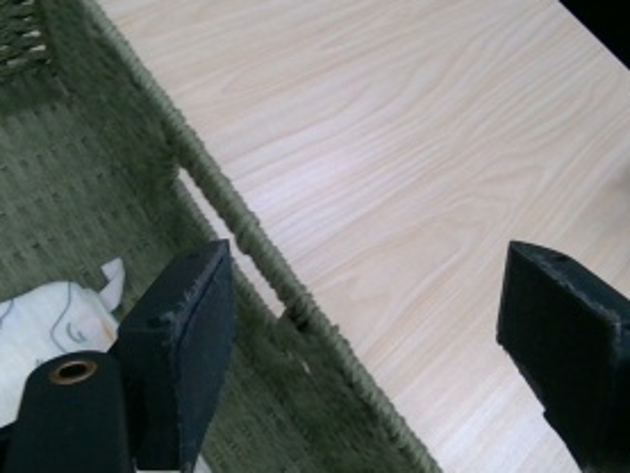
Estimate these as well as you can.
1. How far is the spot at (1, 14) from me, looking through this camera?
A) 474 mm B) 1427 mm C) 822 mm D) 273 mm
D)
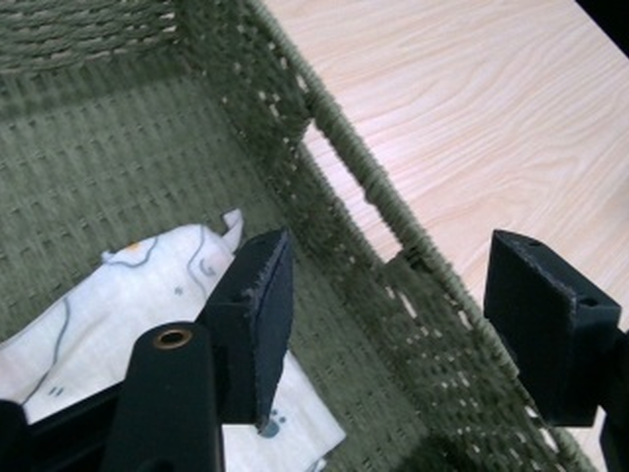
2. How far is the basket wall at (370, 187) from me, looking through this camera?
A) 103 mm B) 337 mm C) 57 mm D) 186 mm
D)
